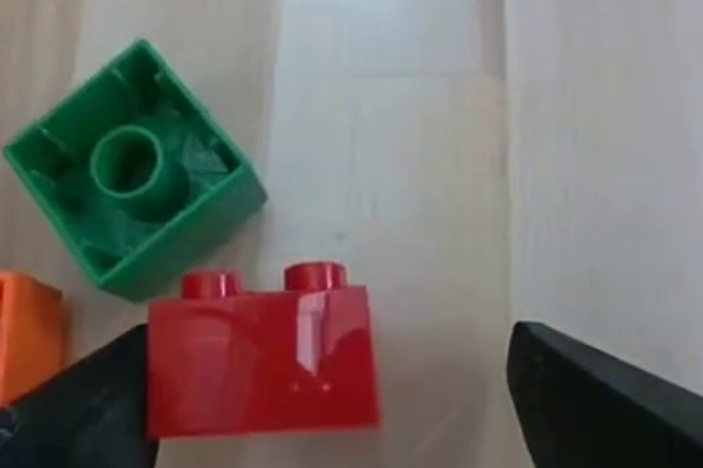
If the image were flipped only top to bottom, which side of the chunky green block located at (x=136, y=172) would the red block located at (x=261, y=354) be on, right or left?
right
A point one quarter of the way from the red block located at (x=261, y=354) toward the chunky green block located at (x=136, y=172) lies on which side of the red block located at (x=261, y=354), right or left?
left
